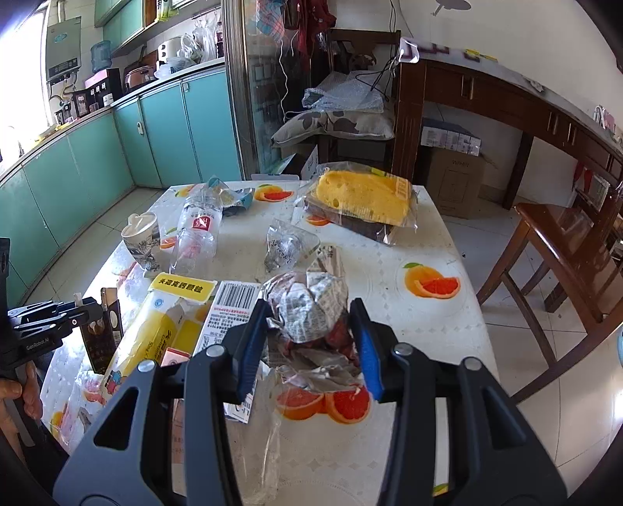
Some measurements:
The distance between the lens and the crumpled wrapper at (308, 311) is 95 millimeters.
The distance between the lens and the spot at pixel (375, 227) is 291 millimeters.
The distance between the lens and the spot at pixel (396, 179) is 281 millimeters.
The distance between the lens and the spot at pixel (391, 96) is 1037 millimeters.
The distance between the lens and the spot at pixel (268, 331) is 102 millimeters.
The distance between the lens and the spot at pixel (431, 208) is 360 millimeters.
